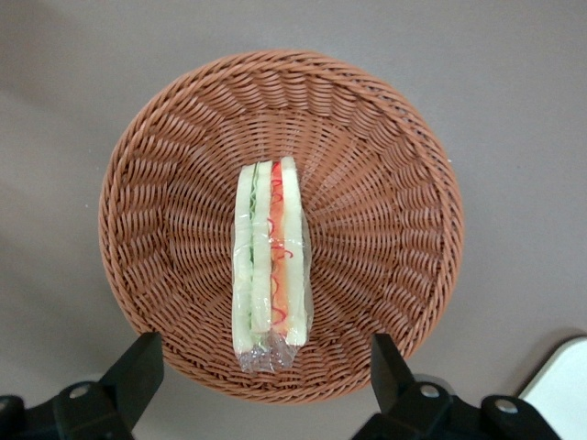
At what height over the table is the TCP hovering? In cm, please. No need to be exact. 18
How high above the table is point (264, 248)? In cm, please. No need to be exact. 9
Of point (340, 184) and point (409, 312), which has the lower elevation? point (340, 184)
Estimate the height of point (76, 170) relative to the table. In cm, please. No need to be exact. 0
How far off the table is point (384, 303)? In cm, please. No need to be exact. 2
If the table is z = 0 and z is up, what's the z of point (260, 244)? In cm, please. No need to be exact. 9
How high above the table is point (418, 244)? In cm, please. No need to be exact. 3
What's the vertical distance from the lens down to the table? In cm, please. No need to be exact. 33
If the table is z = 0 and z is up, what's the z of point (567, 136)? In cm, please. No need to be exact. 0
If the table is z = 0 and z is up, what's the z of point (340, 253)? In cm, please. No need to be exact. 2
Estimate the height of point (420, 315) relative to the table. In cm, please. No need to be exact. 5
